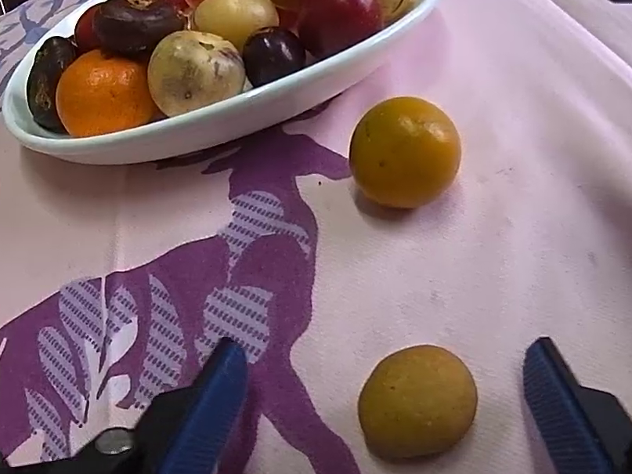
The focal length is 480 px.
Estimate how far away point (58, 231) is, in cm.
17.6
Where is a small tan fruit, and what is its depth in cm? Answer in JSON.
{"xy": [416, 401], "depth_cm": 10.4}
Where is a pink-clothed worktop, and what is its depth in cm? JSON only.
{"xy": [587, 146], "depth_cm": 18.0}
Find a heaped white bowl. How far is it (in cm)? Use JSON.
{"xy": [233, 117], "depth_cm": 16.1}
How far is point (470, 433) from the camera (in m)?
0.118
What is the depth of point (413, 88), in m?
0.213
